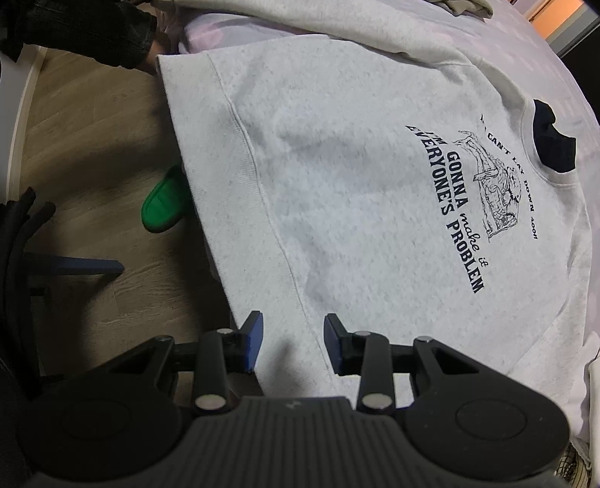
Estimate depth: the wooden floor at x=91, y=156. 70.9 cm
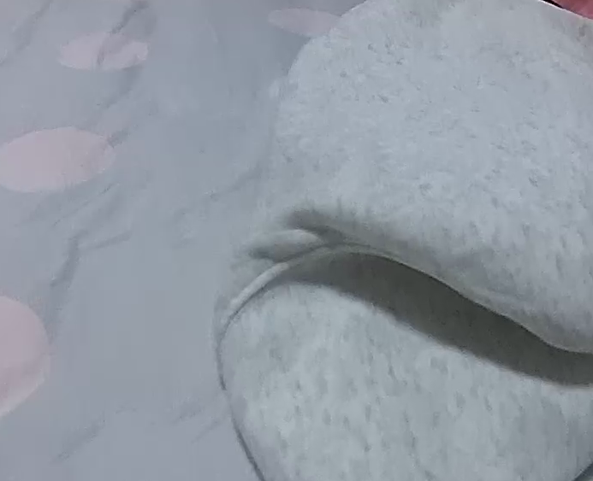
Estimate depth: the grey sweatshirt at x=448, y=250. 19.1 cm
